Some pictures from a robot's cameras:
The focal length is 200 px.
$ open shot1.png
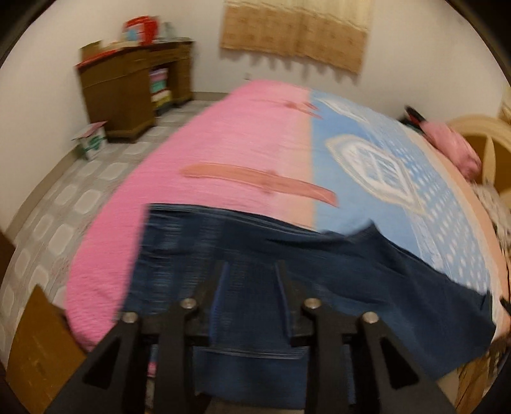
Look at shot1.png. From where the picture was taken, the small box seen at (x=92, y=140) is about 102.0 cm away.
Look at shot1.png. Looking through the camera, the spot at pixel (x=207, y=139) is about 38.1 cm away.
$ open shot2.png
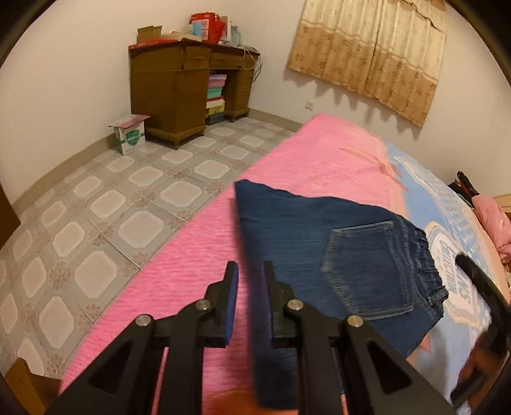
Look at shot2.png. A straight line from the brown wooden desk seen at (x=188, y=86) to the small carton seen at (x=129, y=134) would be 50.1 cm long.
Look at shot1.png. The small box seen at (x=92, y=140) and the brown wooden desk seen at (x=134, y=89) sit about 49.1 cm from each other.
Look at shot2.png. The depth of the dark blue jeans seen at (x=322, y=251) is 18.9 cm.
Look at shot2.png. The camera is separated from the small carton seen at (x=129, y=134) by 105.2 cm.
